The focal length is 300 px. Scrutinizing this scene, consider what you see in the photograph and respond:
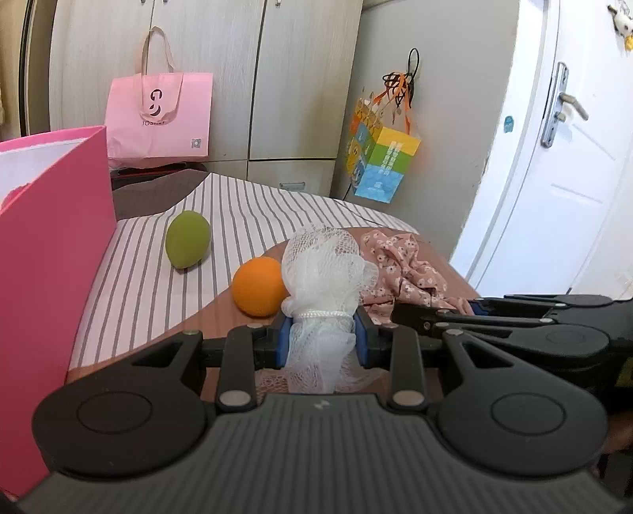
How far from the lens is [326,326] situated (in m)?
0.13

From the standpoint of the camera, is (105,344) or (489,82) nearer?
(105,344)

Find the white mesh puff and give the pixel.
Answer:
(322,276)

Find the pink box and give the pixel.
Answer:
[51, 252]

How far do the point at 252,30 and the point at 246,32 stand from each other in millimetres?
21

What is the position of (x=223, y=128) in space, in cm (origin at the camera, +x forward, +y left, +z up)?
(86.6, 30.7, 37.0)

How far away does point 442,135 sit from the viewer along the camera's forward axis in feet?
2.00

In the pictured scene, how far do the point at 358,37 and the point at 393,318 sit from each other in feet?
3.66

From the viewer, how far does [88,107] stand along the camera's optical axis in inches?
24.22

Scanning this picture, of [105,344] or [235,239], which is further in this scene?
[235,239]

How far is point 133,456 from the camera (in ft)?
0.12

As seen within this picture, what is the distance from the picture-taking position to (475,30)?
1.477 feet

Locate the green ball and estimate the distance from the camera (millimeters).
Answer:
[187,239], 222 millimeters

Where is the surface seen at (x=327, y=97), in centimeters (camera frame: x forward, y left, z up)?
(95.6, -3.0, 51.6)

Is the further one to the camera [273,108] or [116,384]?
[273,108]

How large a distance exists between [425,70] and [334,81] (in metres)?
0.39

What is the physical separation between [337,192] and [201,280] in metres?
1.00

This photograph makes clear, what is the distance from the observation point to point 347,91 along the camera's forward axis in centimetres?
97.4

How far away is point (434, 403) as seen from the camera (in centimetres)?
5.7

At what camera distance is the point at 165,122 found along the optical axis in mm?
665
